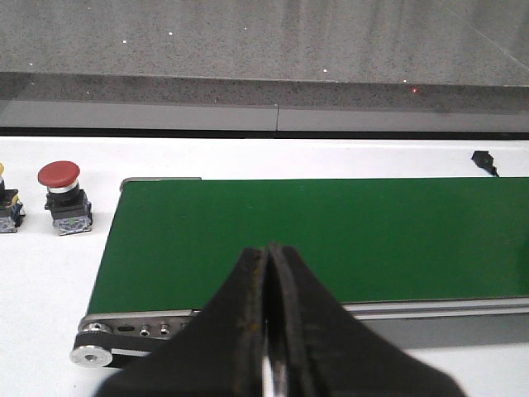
Operator: How far are you from the red button? Measure from the fingertips.
Robot: about 35.7 cm
